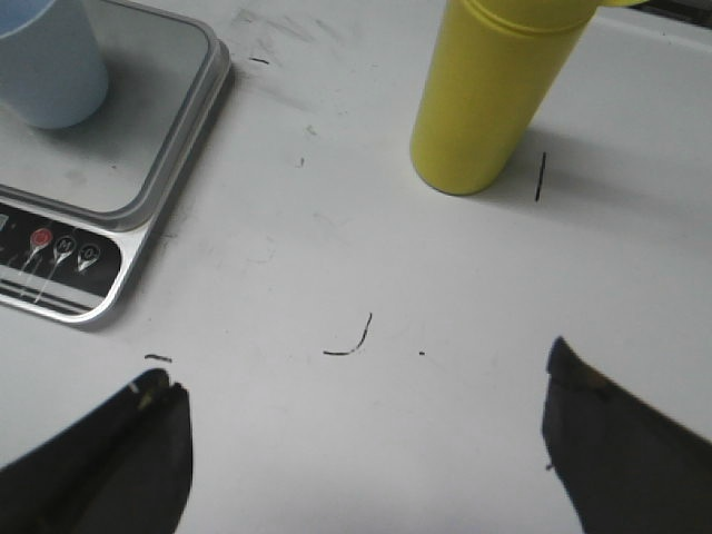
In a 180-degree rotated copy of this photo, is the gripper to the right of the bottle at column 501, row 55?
yes
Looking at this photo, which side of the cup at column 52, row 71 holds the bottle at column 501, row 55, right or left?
right
